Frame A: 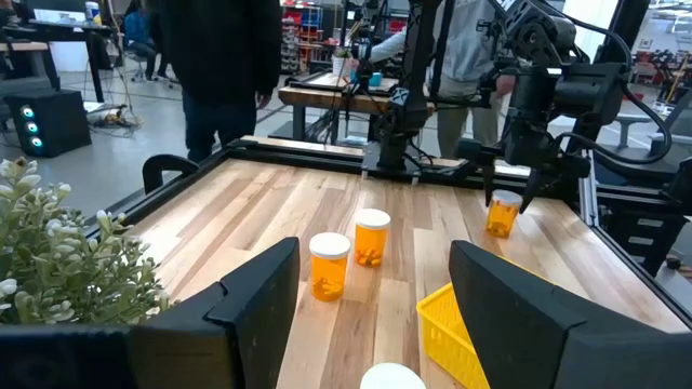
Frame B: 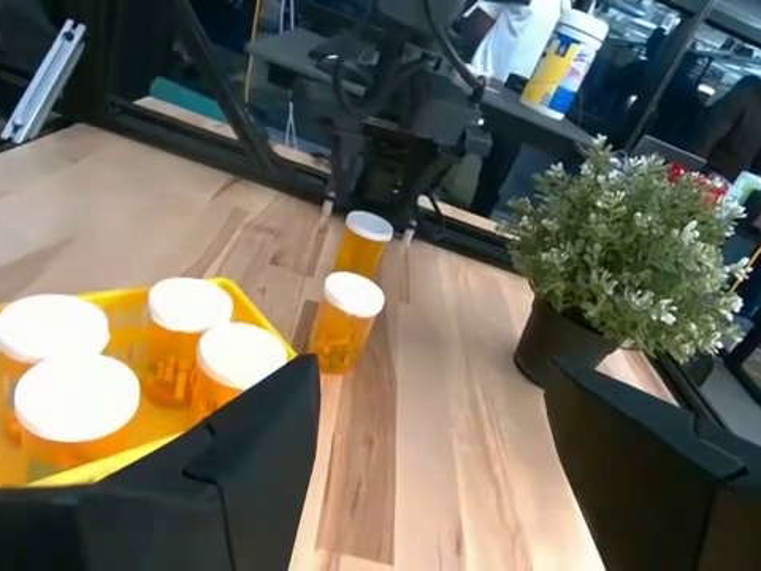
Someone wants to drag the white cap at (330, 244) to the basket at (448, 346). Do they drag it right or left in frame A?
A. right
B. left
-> A.
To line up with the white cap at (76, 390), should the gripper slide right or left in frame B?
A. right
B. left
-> B.
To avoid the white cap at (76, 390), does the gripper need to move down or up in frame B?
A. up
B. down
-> A.
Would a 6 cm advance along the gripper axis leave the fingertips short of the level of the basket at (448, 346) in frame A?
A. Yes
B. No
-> A.
